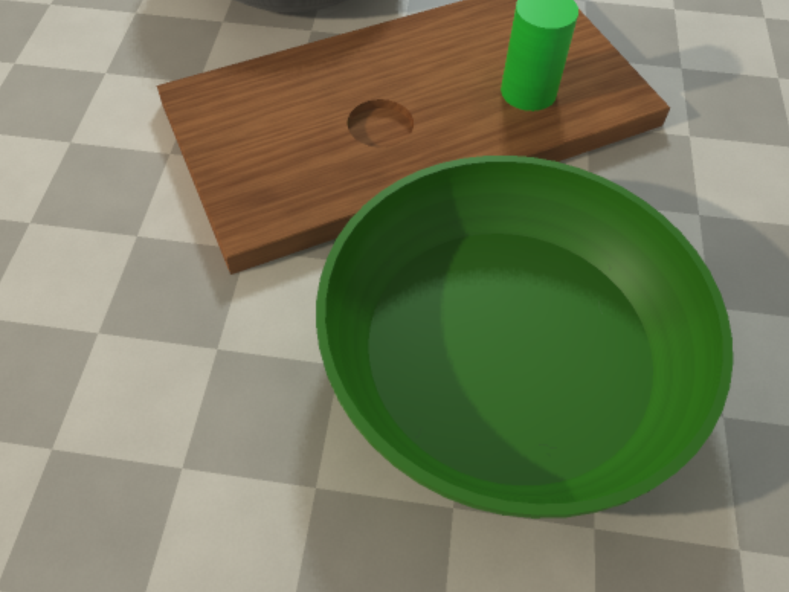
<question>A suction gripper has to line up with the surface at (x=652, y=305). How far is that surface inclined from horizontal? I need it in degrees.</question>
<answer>roughly 49 deg</answer>
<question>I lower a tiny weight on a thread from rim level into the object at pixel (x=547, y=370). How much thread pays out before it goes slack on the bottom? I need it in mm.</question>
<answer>roughly 25 millimetres</answer>
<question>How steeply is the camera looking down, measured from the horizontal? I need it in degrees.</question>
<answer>roughly 58 deg</answer>
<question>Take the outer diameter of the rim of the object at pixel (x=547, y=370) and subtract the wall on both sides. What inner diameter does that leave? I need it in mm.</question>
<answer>roughly 122 millimetres</answer>
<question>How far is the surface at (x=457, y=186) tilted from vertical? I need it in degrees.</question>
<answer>roughly 22 deg</answer>
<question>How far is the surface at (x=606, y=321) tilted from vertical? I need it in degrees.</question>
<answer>roughly 90 deg</answer>
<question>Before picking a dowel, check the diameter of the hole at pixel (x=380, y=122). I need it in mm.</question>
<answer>roughly 27 millimetres</answer>
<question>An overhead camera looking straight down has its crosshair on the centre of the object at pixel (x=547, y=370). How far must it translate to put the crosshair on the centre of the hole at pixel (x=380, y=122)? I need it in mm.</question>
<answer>roughly 108 millimetres</answer>
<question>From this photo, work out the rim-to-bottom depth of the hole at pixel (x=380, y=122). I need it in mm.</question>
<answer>roughly 5 millimetres</answer>
